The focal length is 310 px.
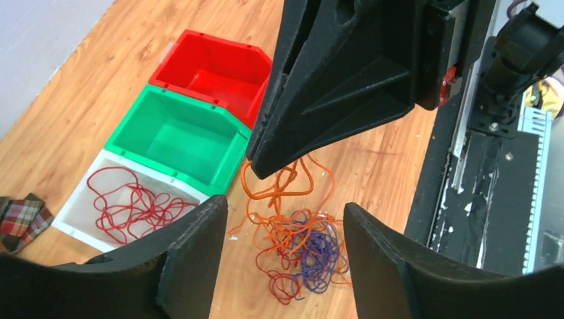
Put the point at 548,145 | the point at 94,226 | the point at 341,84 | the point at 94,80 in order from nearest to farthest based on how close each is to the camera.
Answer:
the point at 341,84 < the point at 94,226 < the point at 548,145 < the point at 94,80

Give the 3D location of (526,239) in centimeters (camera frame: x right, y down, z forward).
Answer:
(33.5, 11.0, 41.8)

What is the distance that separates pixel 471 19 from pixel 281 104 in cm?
7.6

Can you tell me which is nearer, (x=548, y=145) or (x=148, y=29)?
(x=548, y=145)

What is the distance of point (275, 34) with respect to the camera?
0.613 metres

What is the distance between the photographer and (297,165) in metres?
0.498

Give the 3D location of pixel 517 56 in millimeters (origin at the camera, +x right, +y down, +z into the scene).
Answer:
(317, -139, 417)

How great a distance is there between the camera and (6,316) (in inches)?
1.46

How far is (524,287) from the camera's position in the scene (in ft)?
0.130

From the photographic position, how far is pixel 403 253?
3.27 inches

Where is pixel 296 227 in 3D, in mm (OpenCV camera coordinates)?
(21, 99, 456)

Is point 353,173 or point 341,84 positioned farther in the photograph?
point 353,173

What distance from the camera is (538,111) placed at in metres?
0.494

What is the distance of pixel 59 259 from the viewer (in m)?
0.471

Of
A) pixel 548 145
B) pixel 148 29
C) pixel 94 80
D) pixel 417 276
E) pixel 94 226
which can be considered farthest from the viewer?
pixel 148 29

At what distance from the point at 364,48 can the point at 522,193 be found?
45.7 centimetres

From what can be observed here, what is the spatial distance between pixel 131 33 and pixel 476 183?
694mm

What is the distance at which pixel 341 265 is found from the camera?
1.409 feet

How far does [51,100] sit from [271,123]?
2.116ft

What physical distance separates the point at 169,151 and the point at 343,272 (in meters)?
0.337

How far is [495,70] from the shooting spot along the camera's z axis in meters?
0.477

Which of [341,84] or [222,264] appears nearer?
[341,84]

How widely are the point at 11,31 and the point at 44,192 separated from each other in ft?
0.921
